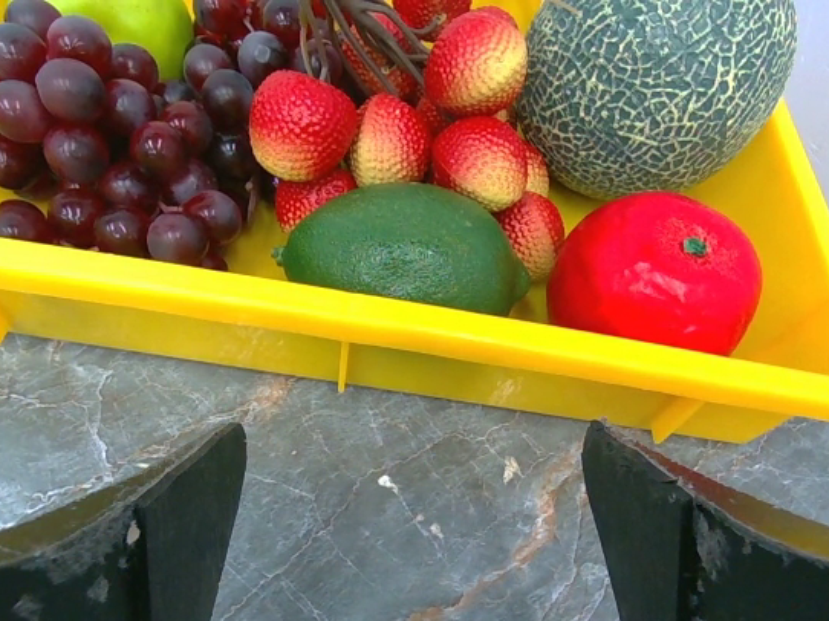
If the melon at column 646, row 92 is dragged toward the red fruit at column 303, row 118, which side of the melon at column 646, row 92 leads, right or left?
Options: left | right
left

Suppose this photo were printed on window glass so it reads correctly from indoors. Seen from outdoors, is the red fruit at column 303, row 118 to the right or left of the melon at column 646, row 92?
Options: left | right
right

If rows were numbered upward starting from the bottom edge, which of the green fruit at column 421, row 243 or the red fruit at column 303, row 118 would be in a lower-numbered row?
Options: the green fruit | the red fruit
the green fruit

